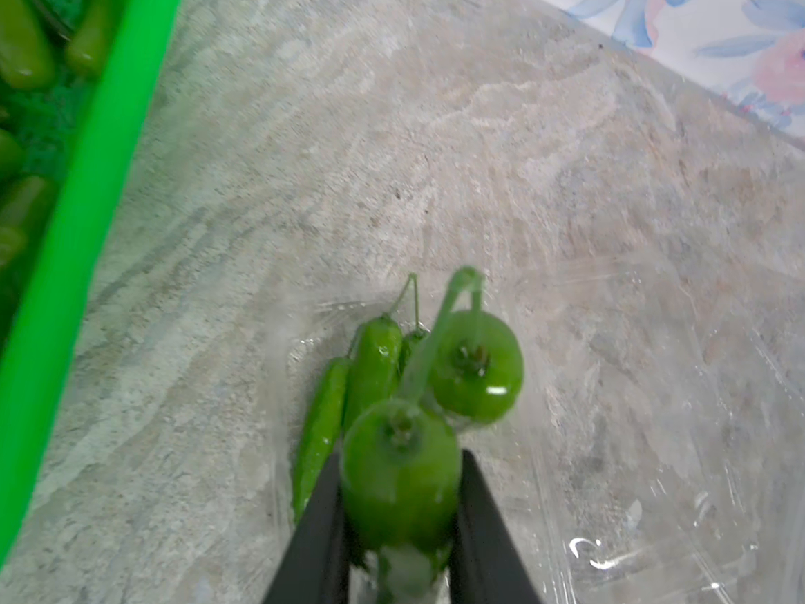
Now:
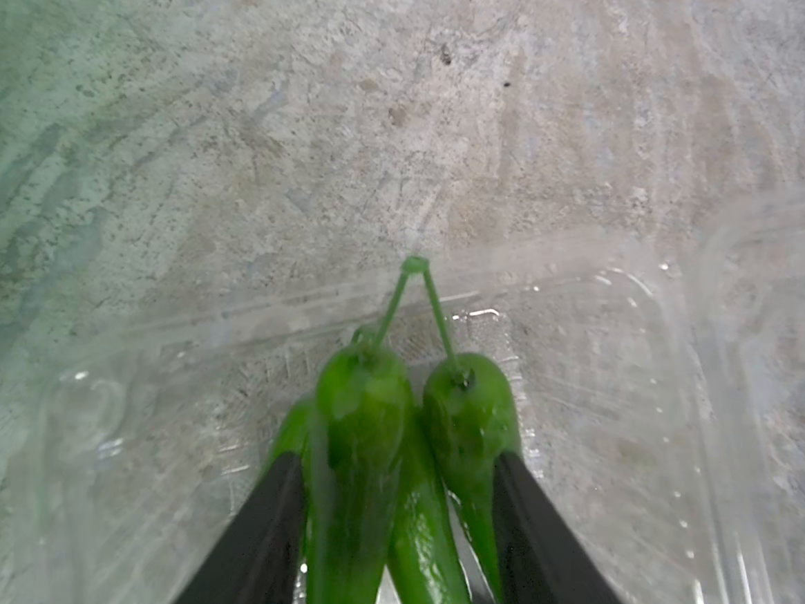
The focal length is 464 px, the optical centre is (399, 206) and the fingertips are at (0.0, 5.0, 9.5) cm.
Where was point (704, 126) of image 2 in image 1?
[515, 241]
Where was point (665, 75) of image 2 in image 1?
[497, 215]
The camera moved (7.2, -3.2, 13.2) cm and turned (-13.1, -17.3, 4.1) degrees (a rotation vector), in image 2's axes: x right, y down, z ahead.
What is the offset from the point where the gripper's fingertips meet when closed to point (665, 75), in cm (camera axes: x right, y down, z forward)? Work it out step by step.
Same point in image 1: (497, 215)
Lens distortion: small, but non-square pixels can throw off triangulation
Depth by eye ≈ 17.0 cm
Right of the camera ≈ 9.8 cm
Down from the camera ≈ -4.5 cm
Offset = (right, down, depth) - fingertips = (9.8, -4.5, 17.0) - (0.0, 5.0, 9.5) = (9.8, -9.5, 7.5) cm
Is that point where the fingertips would close? no
